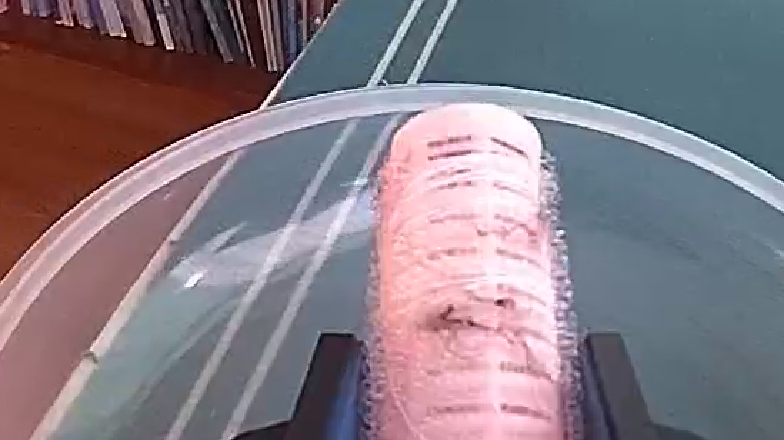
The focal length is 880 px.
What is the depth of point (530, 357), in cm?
10.4
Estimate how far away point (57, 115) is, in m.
1.34
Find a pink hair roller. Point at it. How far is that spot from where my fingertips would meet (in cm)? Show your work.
Where the fingertips would meet: at (463, 365), depth ≈ 13.1 cm
Pink hair roller: at (473, 363), depth ≈ 10.2 cm
Ahead = object depth − fingertip depth = 10.2 − 13.1 = -2.9 cm
Right of the fingertips ≈ 0.1 cm
Down from the fingertips ≈ -0.8 cm
Distance = √(ahead² + right² + down²) = √((-2.9)² + 0.1² + (-0.8)²) = 3.0 cm
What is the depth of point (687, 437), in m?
0.09
